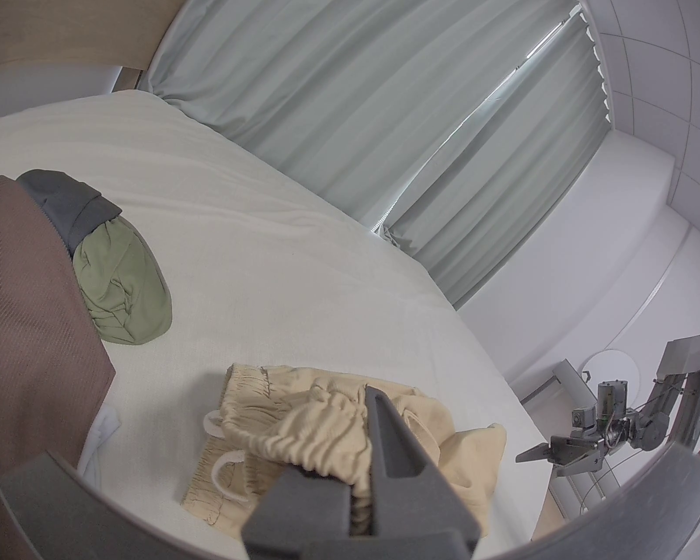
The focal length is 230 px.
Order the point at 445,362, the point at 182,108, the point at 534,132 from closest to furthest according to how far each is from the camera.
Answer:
the point at 445,362 → the point at 182,108 → the point at 534,132

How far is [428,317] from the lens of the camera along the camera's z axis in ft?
2.651

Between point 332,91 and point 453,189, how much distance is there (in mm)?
900

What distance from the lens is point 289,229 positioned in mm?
571

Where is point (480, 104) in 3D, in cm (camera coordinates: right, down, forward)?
(74.5, -99.8, 96.9)

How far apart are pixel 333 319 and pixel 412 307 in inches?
17.40

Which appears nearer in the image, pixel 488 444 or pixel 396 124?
pixel 488 444

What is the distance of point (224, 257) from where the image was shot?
332mm

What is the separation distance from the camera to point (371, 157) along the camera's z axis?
1.083 m

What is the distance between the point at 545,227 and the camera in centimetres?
167.8

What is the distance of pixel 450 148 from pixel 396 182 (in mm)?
385

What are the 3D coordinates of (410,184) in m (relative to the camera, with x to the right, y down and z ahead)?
(0.354, -0.560, 1.248)

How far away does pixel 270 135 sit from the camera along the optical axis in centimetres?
89.5

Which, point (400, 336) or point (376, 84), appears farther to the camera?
point (376, 84)

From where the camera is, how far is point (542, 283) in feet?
5.495

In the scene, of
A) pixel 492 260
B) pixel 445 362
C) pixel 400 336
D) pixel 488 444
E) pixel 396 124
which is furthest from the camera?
pixel 492 260

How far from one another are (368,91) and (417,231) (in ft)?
2.928

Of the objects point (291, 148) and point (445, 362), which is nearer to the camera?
point (445, 362)

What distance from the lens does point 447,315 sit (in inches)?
42.04

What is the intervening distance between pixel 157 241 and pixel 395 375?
1.454 ft

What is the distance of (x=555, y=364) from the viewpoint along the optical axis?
1.546m

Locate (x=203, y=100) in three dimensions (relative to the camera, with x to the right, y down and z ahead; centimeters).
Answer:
(-62.7, -75.3, 69.3)

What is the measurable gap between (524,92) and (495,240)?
3.700ft
